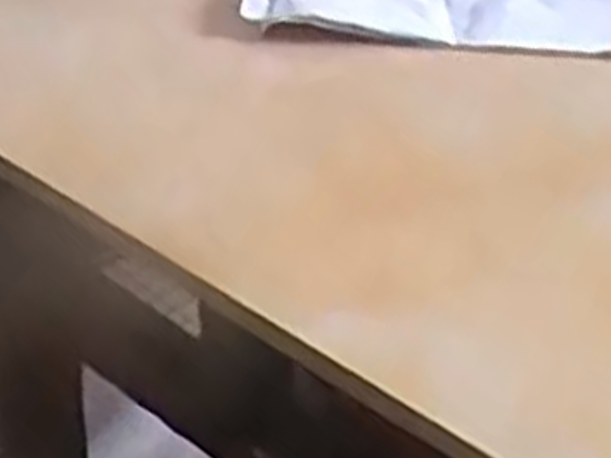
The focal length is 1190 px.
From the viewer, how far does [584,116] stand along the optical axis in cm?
56.8

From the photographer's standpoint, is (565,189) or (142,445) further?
(142,445)

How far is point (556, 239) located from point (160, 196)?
0.17 meters

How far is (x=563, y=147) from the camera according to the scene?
54.6cm

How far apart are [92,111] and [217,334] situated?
0.505 feet

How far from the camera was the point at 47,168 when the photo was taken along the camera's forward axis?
0.48 meters

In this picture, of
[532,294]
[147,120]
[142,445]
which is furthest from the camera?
[142,445]

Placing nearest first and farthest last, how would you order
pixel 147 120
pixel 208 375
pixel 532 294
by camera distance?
pixel 532 294 < pixel 147 120 < pixel 208 375

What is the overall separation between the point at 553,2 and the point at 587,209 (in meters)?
0.19

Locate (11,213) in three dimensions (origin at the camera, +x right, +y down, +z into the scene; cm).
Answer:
(-17.0, -0.8, 69.4)

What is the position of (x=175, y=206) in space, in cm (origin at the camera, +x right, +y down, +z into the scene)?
(-5.1, -0.9, 47.2)

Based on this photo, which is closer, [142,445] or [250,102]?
[250,102]

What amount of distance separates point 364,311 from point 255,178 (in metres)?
0.10

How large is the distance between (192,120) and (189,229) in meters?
0.08

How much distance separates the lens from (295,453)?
59.1 cm

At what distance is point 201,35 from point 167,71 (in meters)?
0.04

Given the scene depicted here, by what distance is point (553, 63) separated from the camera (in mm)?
592

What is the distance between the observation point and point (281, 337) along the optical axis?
16.43 inches

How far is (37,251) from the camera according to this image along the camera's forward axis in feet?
2.29

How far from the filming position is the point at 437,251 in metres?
0.49

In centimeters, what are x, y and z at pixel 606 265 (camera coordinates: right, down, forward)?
(12.2, 1.5, 48.0)

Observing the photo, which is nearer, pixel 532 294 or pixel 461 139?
pixel 532 294

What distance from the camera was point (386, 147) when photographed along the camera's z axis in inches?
20.89
